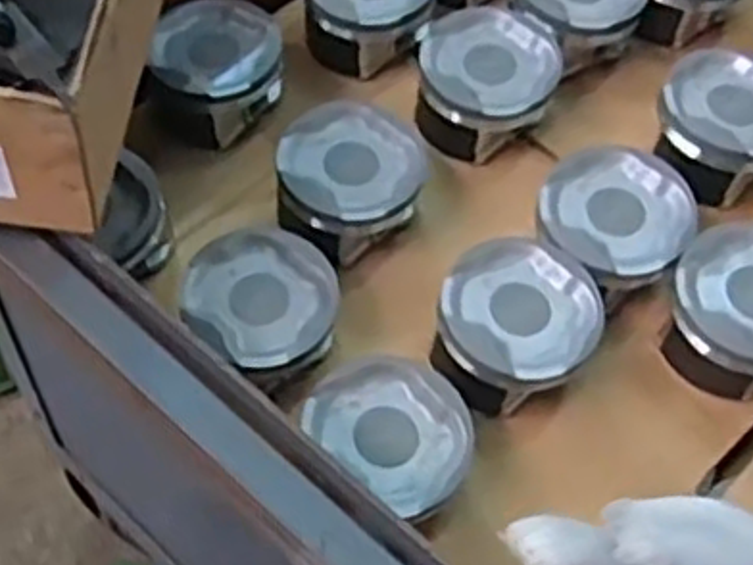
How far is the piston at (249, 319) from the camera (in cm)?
65.1
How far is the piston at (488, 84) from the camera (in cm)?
74.4
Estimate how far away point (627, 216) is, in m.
0.65
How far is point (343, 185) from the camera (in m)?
0.67
